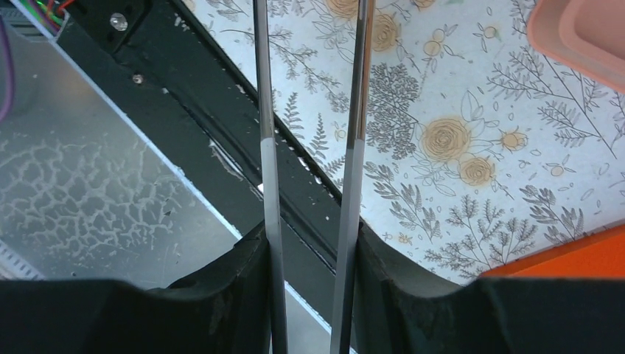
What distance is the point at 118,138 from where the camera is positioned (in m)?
0.347

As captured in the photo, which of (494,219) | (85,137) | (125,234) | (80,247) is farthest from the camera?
(80,247)

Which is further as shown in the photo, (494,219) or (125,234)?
(125,234)

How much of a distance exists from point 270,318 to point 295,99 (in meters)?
0.217

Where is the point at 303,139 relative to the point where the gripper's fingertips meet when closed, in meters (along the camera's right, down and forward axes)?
(-0.011, -0.058, 0.156)

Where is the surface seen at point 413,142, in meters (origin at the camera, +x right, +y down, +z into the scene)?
(0.088, -0.034, 0.285)

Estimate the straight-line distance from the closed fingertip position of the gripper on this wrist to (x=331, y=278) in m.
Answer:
0.237

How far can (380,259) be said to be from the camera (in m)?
0.090

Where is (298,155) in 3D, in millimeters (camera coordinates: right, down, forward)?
(-17, -24, 314)

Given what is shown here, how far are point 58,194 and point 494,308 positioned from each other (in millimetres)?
509

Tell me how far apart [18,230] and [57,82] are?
25.7 cm

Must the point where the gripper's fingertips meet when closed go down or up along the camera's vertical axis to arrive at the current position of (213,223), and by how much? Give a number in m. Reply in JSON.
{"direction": "down", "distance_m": 0.031}

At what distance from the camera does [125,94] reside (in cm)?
32.1

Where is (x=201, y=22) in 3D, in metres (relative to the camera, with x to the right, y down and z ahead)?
(-0.100, -0.139, 0.279)

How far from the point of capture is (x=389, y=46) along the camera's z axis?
257 millimetres

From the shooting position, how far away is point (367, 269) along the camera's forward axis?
0.091 meters

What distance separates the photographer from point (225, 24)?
0.276 m

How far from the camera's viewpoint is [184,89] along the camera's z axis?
0.308m

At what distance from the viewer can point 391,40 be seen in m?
0.254

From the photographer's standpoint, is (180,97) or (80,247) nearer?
(180,97)

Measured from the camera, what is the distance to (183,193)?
0.360 m

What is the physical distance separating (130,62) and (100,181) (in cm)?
15.8

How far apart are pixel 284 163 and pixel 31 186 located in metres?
0.348

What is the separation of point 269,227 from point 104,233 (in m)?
0.396

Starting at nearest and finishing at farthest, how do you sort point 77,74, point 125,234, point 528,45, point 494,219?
point 528,45 < point 494,219 < point 77,74 < point 125,234

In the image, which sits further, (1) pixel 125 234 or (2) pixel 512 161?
(1) pixel 125 234

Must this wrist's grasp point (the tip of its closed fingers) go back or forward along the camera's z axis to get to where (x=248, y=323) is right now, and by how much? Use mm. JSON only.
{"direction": "back", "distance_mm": 71}
